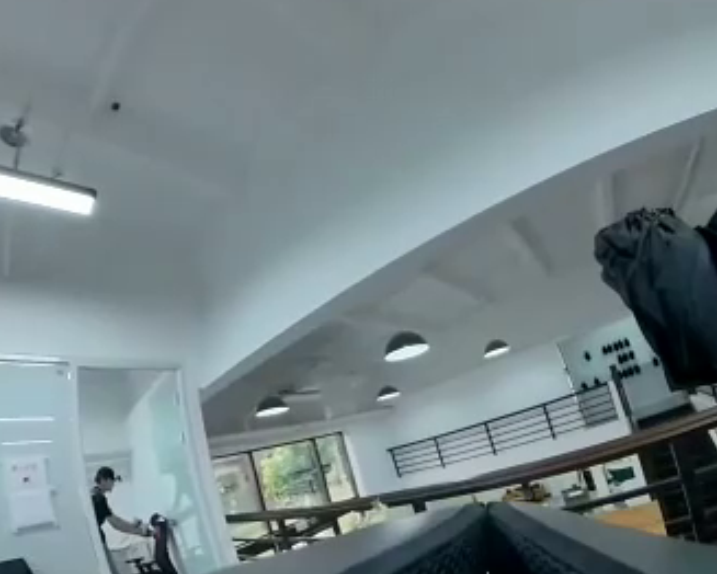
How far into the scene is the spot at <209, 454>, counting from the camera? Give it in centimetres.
278.1
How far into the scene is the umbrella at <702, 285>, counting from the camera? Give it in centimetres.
13.4
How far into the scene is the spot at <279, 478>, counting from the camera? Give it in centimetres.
644.5
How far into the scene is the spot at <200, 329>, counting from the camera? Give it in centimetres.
327.2
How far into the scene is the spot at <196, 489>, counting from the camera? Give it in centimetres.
256.3
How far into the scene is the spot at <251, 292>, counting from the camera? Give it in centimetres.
269.2
